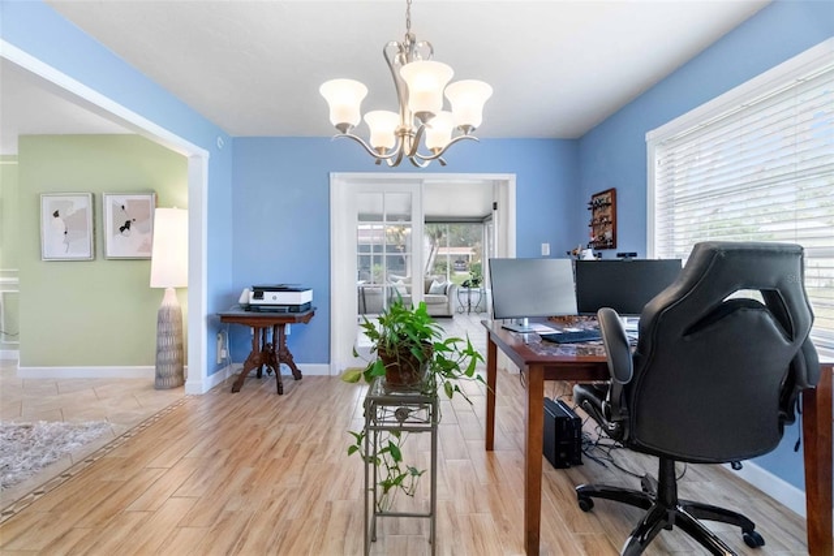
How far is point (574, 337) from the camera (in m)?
1.71
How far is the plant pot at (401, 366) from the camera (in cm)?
133.5
